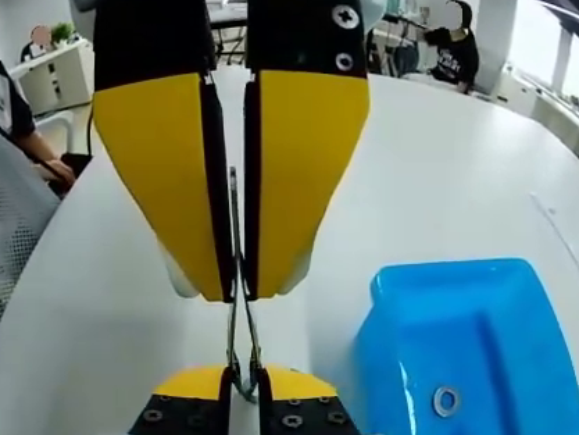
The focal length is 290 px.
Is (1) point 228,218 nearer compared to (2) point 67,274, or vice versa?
(1) point 228,218

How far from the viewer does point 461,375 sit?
13.6 cm

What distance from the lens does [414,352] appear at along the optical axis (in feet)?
0.49

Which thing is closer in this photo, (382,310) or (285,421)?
(285,421)

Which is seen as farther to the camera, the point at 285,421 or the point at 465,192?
the point at 465,192

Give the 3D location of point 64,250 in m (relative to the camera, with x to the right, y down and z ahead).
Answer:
(-0.174, 0.024, 0.180)

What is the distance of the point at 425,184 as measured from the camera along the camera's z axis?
28.4 centimetres

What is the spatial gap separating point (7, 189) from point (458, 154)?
0.52 metres

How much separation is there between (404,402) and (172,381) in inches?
3.39

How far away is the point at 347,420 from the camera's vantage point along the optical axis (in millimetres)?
67

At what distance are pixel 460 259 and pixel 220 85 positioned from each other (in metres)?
0.46

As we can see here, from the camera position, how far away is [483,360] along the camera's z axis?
14.3cm

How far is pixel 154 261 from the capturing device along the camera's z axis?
7.23 inches

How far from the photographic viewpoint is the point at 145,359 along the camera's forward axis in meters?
0.13

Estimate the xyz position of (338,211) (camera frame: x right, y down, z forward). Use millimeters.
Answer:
(40, -5, 238)

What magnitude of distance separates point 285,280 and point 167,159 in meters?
0.04

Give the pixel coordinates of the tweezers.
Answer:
[239,271]

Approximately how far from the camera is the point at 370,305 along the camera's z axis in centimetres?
17.5
